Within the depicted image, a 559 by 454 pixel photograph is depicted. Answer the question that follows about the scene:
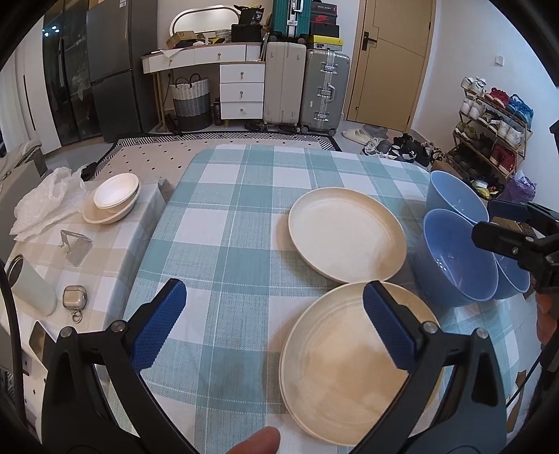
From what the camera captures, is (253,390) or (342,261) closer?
(253,390)

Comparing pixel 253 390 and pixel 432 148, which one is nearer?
pixel 253 390

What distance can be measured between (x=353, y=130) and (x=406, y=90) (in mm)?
1303

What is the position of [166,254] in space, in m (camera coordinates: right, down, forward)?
(-0.201, 0.068, 0.366)

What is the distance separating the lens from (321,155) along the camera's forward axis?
66.8 cm

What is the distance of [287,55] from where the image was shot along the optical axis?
1.617 m

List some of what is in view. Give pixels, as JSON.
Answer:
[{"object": "cup", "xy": [31, 290]}, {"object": "small case", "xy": [74, 299]}]

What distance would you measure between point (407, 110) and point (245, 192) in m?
3.342

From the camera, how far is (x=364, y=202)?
471mm

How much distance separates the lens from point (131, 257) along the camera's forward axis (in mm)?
496

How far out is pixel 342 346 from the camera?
0.849ft

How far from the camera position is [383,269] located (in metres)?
0.350

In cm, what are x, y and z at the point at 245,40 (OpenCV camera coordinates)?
(-27.5, -173.1, 154.4)

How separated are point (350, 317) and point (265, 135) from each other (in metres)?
2.099

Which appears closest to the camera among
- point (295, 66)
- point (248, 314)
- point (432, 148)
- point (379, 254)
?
point (248, 314)

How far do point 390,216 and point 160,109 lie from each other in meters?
2.784

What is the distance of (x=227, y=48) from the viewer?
154.2cm

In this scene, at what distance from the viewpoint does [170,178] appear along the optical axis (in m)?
1.483
